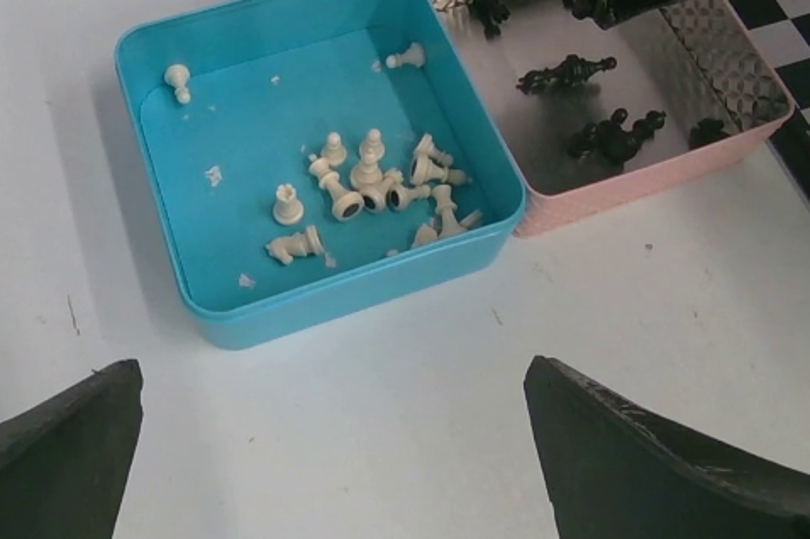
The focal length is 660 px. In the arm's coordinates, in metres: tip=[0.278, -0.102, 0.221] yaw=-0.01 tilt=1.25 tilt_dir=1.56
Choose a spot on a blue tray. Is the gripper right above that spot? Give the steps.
Blue tray: pixel (287, 66)
Where the gripper would land: (337, 463)
Gap right in the image ~ -0.032 m
Gap up in the image ~ 0.249 m
Image right, in the arm's axes = (cos(yaw), sin(yaw)) = (cos(-0.01), sin(-0.01)) = (1.000, -0.010)
Image up, in the arm's axes = (-sin(yaw), cos(yaw)) = (0.010, 1.000)
Move = gap right * image right + gap up * image up = -0.032 * (1.000, -0.010) + 0.249 * (0.010, 1.000) = (-0.030, 0.249) m
New position = tip + move = (0.278, -0.102) + (-0.030, 0.249) = (0.248, 0.147) m
Distance to move = sqrt((-0.030)**2 + 0.249**2) = 0.251 m
Lined up (within 0.02 m)? 0.251 >= 0.02, so no
